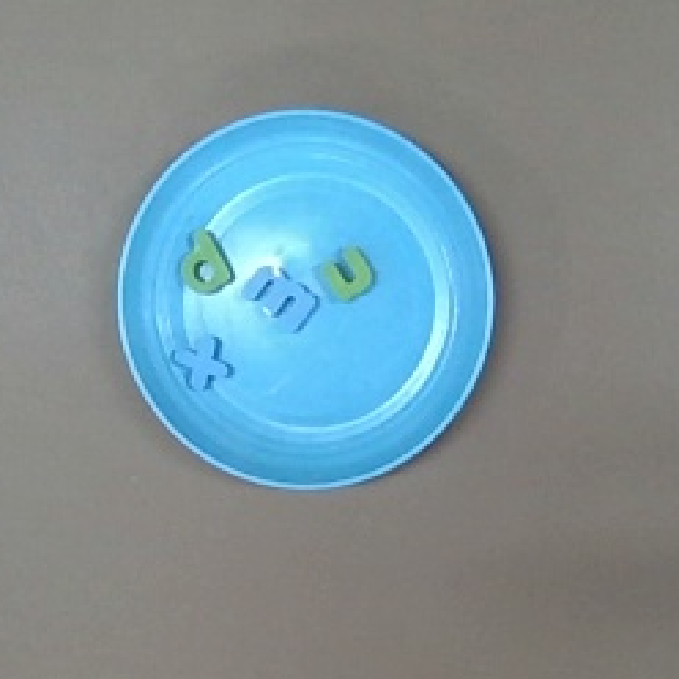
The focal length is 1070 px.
Side to side, the width of the blue plate is about 19.9 cm.
From where the picture was taken, the blue plate is about 57.9 cm away.
